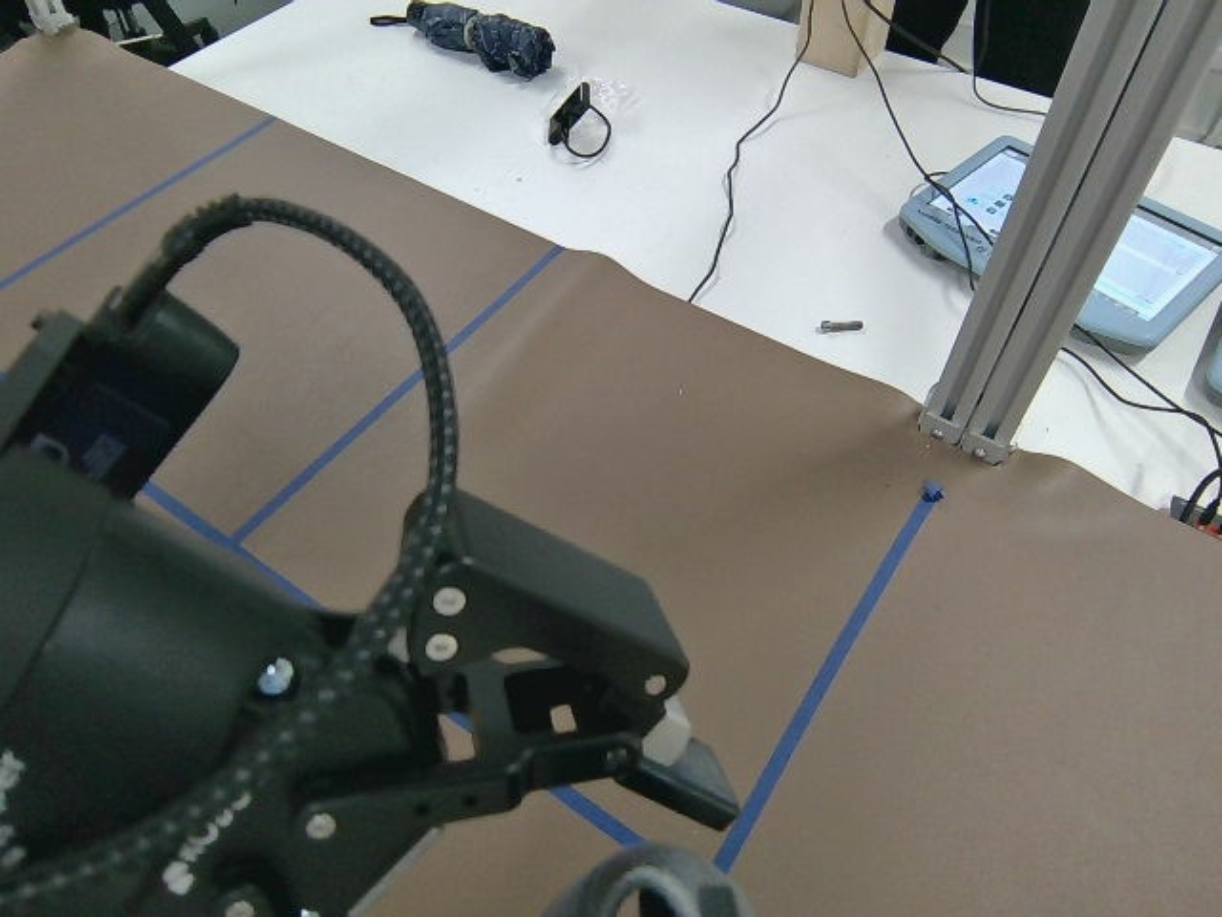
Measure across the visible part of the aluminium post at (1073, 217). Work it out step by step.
Actual size ≈ 6.1 cm
Opposite edges: (1018, 189), (1117, 239)
Size in the image = √((1117 − 1018)² + (239 − 189)²) = 111 px
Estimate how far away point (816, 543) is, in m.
0.62
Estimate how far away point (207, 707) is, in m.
0.16
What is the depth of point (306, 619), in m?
0.17
